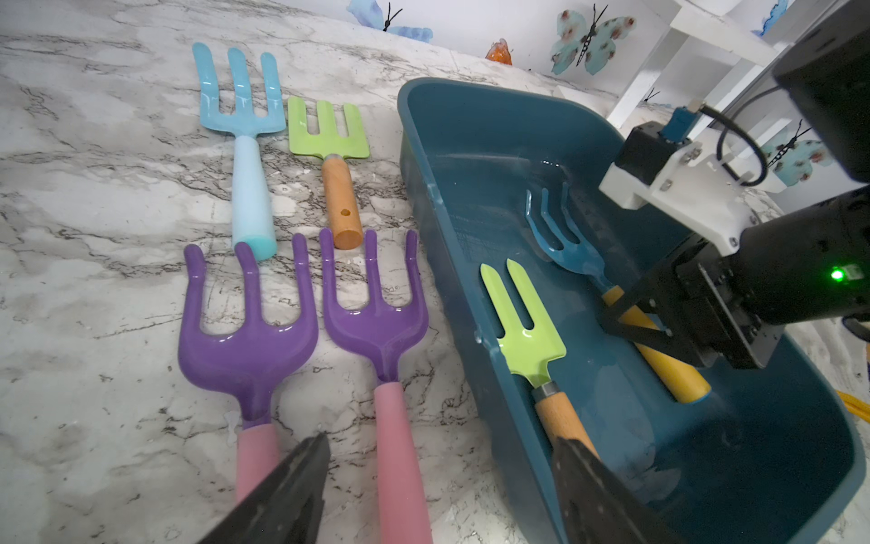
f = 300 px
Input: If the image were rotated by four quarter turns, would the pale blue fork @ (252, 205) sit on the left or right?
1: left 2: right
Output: 1
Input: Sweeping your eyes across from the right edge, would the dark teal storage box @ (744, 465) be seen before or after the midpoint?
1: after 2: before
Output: 2
